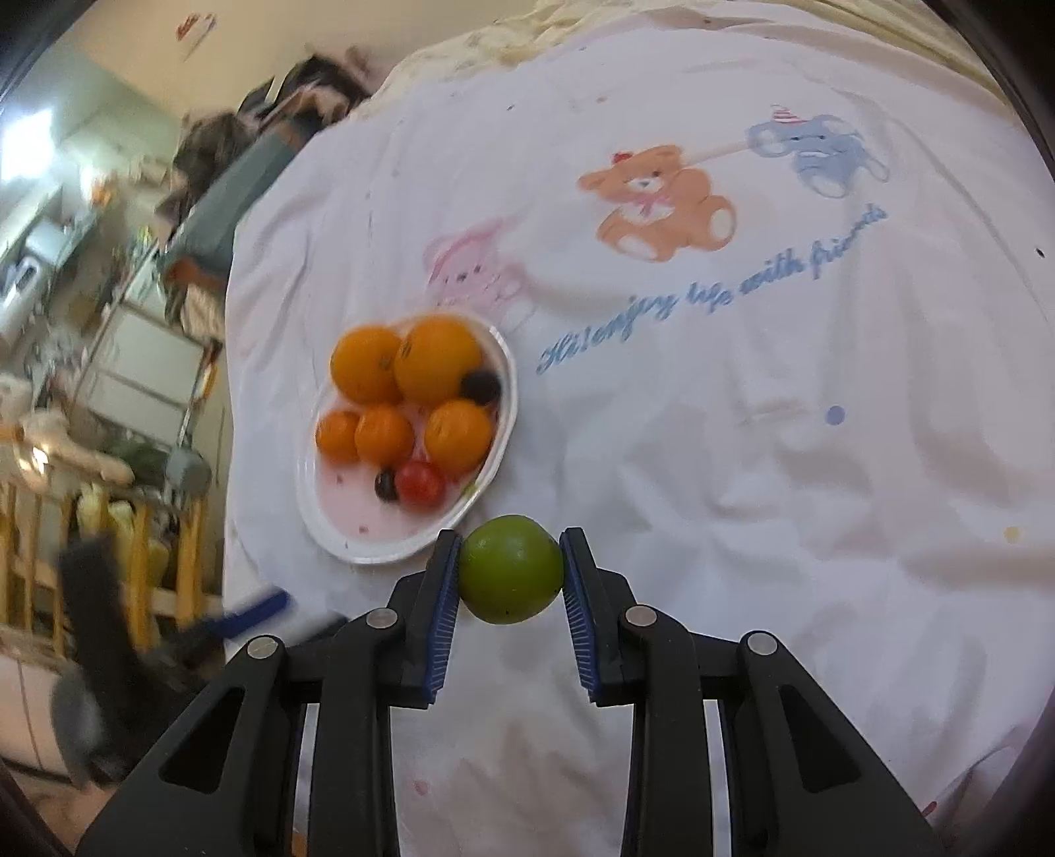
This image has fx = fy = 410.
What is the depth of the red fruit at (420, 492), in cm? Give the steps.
True size ≈ 3.0 cm
Edges: (420, 461), (420, 509)
Apparent size = 509 - 461 = 48 px
Distance from the camera = focal length * true size / apparent size = 410 * 3.0 / 48 = 25.6 cm
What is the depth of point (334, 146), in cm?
53.4
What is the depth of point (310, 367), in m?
0.365
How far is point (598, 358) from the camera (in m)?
0.233
